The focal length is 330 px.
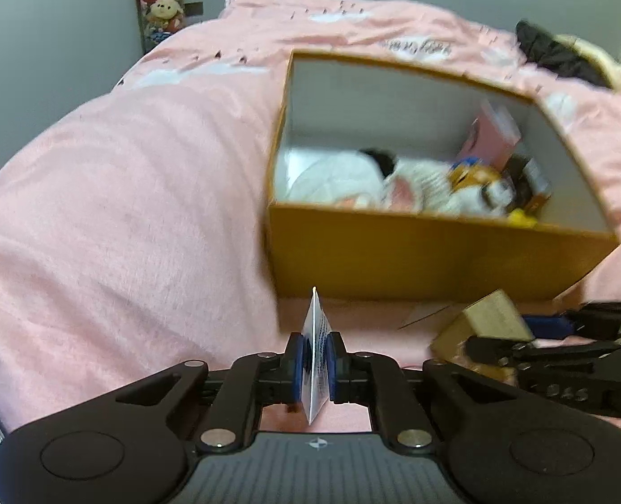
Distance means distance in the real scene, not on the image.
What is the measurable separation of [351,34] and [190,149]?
0.597 m

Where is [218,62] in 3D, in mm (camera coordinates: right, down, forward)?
(-132, -271, 410)

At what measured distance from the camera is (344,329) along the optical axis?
0.867ft

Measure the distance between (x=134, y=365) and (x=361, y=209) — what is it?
137 millimetres

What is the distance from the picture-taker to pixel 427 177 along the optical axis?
0.252 meters

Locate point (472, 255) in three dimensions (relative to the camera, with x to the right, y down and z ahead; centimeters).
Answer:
(11.3, 0.2, 21.4)

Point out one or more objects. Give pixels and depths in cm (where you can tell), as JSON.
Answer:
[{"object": "white tube", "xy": [316, 343]}, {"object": "orange box", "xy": [405, 258], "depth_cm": 21.8}]

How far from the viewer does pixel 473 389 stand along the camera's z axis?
0.079 metres

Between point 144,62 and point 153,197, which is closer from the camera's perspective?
point 153,197

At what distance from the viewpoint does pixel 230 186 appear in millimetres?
213

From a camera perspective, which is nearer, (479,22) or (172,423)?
(172,423)

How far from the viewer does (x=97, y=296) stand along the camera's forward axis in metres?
0.119

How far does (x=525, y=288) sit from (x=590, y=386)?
187 mm

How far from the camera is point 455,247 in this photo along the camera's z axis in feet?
0.676

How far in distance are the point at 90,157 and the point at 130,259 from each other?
76 mm

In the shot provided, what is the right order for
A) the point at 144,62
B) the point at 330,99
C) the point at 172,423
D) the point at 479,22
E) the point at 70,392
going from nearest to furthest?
the point at 172,423 → the point at 70,392 → the point at 330,99 → the point at 144,62 → the point at 479,22

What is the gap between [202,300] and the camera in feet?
0.521

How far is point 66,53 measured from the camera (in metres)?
0.936
